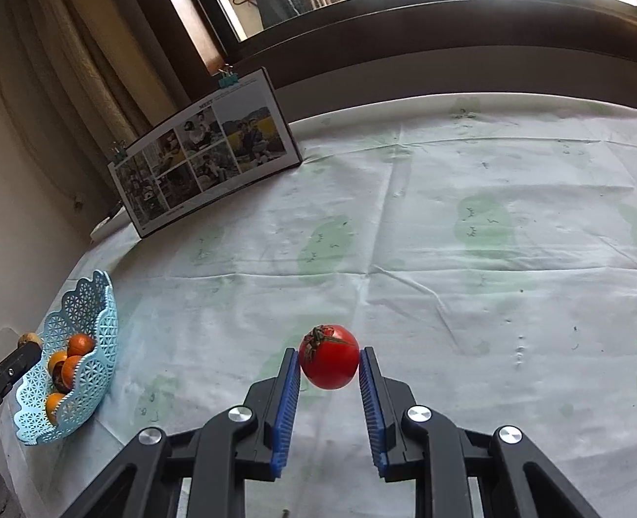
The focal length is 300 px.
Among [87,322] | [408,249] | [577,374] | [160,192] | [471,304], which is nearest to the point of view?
[577,374]

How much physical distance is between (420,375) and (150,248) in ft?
1.340

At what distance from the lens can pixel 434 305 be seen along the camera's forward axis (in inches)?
6.61

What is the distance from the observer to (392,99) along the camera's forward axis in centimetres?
61.7

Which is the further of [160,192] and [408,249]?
[160,192]

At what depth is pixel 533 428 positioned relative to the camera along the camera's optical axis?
0.315 ft

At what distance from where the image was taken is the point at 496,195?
21.2 cm

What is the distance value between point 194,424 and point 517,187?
306 mm

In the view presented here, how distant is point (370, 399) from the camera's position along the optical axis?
0.089 meters

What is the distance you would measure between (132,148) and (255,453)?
0.474 m

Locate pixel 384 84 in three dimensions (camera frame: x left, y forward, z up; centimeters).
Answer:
(-14.6, 59.7, 40.4)

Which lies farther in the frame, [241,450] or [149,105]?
[149,105]

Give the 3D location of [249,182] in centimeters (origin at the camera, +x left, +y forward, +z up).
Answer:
(9.4, 39.9, 10.5)

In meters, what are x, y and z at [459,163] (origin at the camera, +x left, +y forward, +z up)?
(-0.134, 0.258, 0.094)

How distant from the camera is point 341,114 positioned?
41.0 cm

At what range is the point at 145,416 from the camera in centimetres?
18.5

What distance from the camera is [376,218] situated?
0.244m

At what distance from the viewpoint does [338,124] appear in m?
0.411

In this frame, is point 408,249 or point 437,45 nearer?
point 408,249

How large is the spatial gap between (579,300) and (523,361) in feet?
0.184

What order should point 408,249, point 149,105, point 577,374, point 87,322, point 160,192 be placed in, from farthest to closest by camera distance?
1. point 149,105
2. point 160,192
3. point 87,322
4. point 408,249
5. point 577,374

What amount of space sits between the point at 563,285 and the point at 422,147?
0.217m

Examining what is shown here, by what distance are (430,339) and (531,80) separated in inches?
26.24
